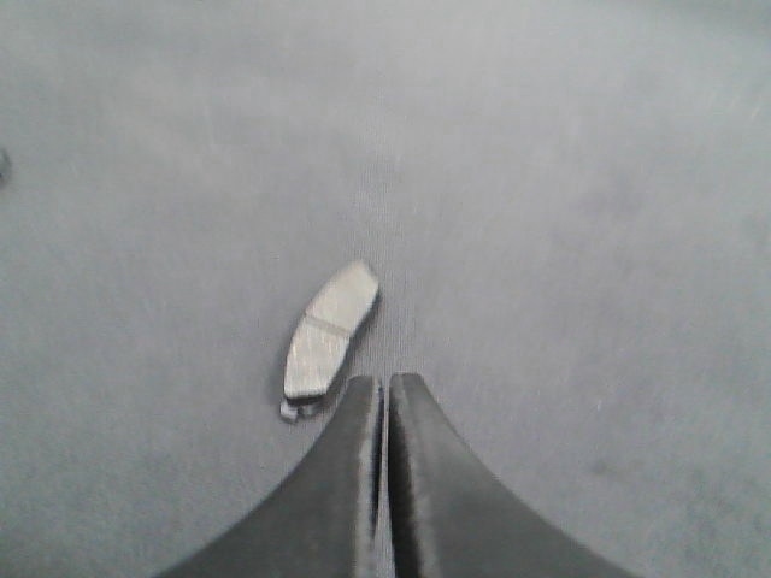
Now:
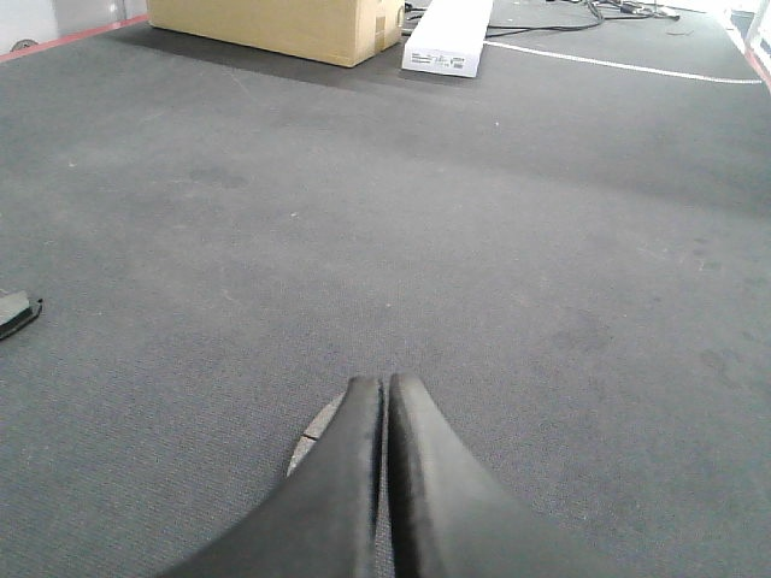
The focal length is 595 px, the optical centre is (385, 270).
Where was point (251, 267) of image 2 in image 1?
[241, 114]
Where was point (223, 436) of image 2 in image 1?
[218, 315]
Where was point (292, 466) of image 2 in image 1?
[293, 351]
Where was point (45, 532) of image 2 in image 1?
[37, 419]
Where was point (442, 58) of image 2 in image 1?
out of view
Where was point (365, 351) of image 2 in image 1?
[371, 217]
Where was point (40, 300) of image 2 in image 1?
[5, 154]
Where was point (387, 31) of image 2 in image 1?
out of view
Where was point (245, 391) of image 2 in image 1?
[240, 264]
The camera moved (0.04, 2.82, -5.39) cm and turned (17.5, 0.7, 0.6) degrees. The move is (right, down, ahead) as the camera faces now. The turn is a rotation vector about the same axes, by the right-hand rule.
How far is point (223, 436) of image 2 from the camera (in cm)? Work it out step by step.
Match in image 1: (218, 315)
Lens distortion: small
With the camera's turn undone = (218, 315) rotated by (-17.5, -0.7, -0.6) degrees = (199, 511)
Parallax in y = 511 - 436 = 75 px
Pixels from centre = 511 - 270 = 241 px
Depth = (focal length * move down - pixels from centre * move ahead) / parallax = (595 * 2.82 - 241 * (-5.39)) / 75 = (1677.9 - (-1298.99)) / 75 = 2976.89 / 75 = 39.7 cm
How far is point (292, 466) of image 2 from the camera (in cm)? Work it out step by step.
Match in image 1: (293, 351)
Lens distortion: small
With the camera's turn undone = (293, 351) rotated by (-17.5, -0.7, -0.6) degrees = (278, 552)
Parallax in y = 552 - 466 = 86 px
Pixels from centre = 552 - 270 = 282 px
Depth = (focal length * move down - pixels from centre * move ahead) / parallax = (595 * 2.82 - 282 * (-5.39)) / 86 = (1677.9 - (-1519.98)) / 86 = 3197.88 / 86 = 37.2 cm
